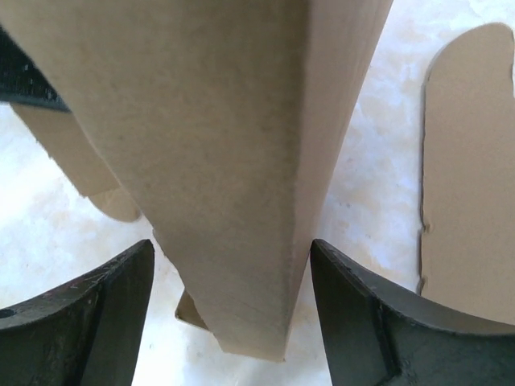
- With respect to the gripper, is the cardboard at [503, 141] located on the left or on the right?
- Right
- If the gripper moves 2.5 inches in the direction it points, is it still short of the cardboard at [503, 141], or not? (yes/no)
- Yes
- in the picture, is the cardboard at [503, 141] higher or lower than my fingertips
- Higher
